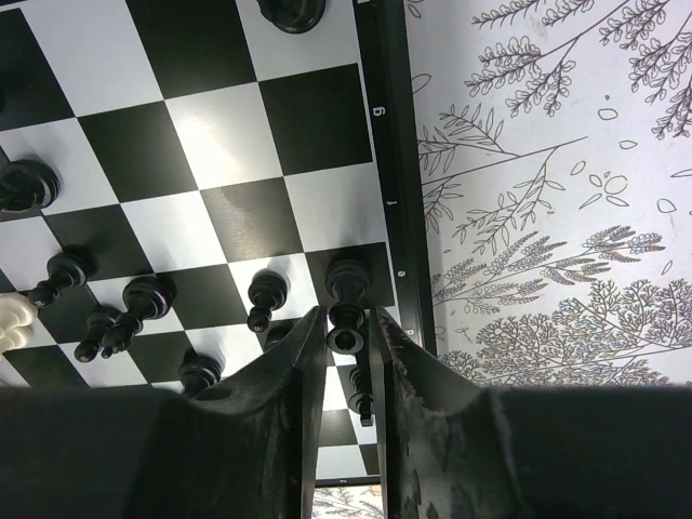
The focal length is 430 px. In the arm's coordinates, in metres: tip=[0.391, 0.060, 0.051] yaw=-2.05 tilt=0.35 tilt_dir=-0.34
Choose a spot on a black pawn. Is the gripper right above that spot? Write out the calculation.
Black pawn: pixel (267, 291)
Going straight down, the gripper lands at: (345, 319)
Gap right in the picture ~ -0.032 m
Gap up in the picture ~ -0.002 m
Picture right, in the arm's axes = (cos(yaw), sin(yaw)) = (cos(-2.05), sin(-2.05)) = (-0.461, -0.887)
Picture up, in the arm's axes = (-sin(yaw), cos(yaw)) = (0.887, -0.461)
Move = gap right * picture right + gap up * picture up = -0.032 * (-0.461, -0.887) + (-0.002) * (0.887, -0.461) = (0.013, 0.029) m
Goal = tip + move = (0.391, 0.060) + (0.013, 0.029) = (0.404, 0.089) m
Distance to move = sqrt(0.013**2 + 0.029**2) = 0.032 m
Lined up (within 0.02 m)? 0.032 >= 0.02, so no
